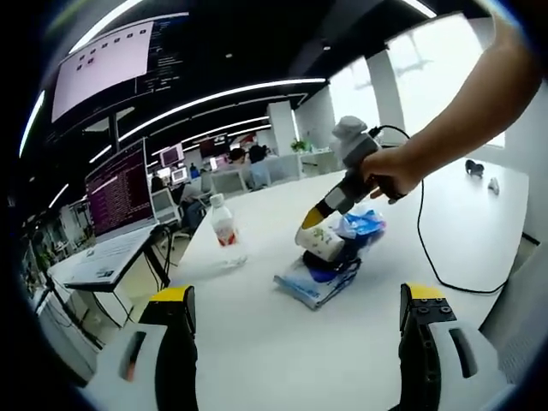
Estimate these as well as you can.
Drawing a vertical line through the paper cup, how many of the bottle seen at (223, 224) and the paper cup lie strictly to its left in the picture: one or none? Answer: one
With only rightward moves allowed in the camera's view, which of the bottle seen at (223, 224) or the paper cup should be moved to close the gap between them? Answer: the bottle
